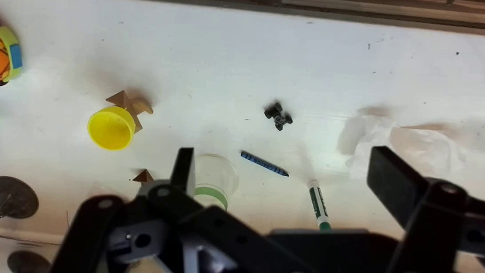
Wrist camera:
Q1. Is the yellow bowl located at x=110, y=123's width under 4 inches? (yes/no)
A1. Yes.

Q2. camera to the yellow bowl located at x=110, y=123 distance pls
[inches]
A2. 17.6

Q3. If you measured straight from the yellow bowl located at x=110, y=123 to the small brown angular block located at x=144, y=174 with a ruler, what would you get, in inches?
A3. 5.0

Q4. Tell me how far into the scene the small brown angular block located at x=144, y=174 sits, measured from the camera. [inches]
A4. 21.1

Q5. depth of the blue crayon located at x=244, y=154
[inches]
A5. 20.0

